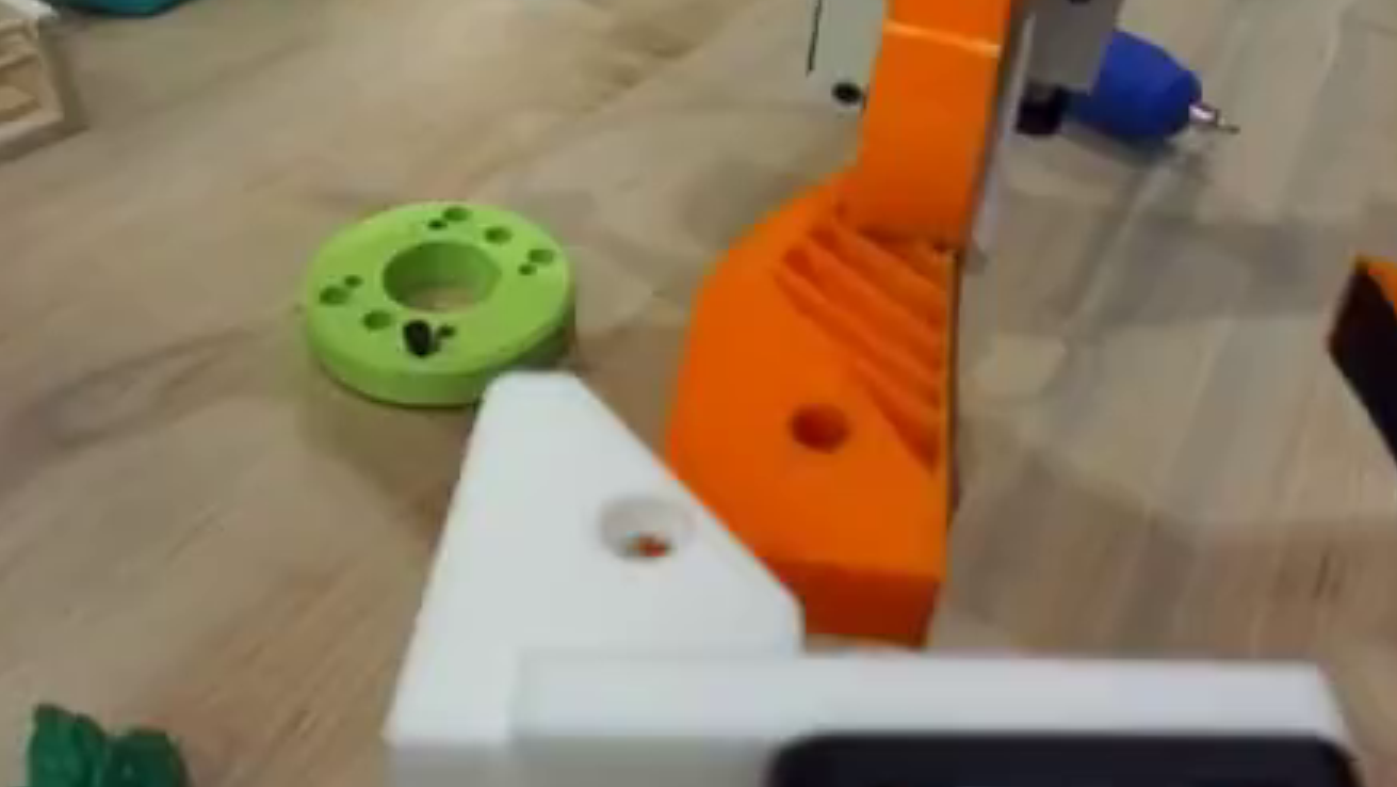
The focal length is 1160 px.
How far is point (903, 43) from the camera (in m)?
0.176
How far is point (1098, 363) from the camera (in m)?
0.433
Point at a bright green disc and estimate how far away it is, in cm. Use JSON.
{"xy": [439, 295], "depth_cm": 40.9}
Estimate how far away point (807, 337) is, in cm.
14.9
